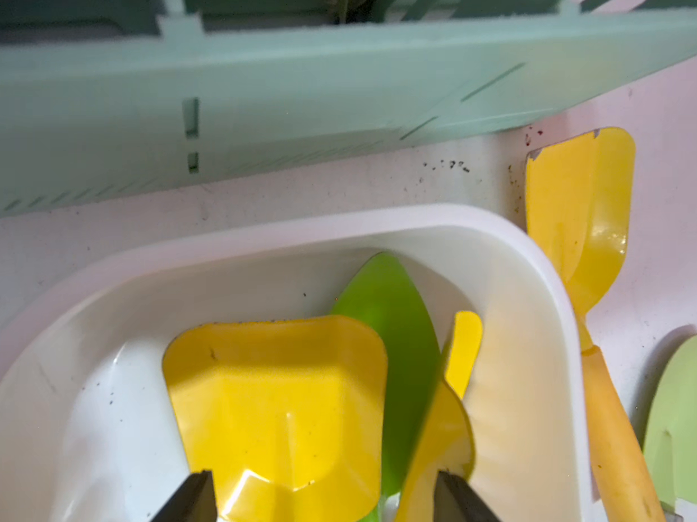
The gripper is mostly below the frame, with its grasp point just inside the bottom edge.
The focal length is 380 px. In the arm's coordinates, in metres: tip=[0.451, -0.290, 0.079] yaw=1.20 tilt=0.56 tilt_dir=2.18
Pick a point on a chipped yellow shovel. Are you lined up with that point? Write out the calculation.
Chipped yellow shovel: pixel (276, 388)
Where the gripper would land: (290, 444)
Offset right in the picture: about -0.005 m
Offset up in the picture: about 0.018 m
Picture right, in the arm's axes = (cos(yaw), sin(yaw)) = (cos(1.20), sin(1.20)) = (0.362, 0.932)
Picture up, in the arm's axes = (-sin(yaw), cos(yaw)) = (-0.932, 0.362)
Move = offset right * picture right + offset up * picture up = -0.005 * (0.362, 0.932) + 0.018 * (-0.932, 0.362) = (-0.019, 0.002) m
New position = tip + move = (0.451, -0.290) + (-0.019, 0.002) = (0.432, -0.288) m
Length of the move = sqrt((-0.019)^2 + 0.002^2) = 0.019 m
Lined up (within 0.02 m)? 0.019 < 0.02, so yes
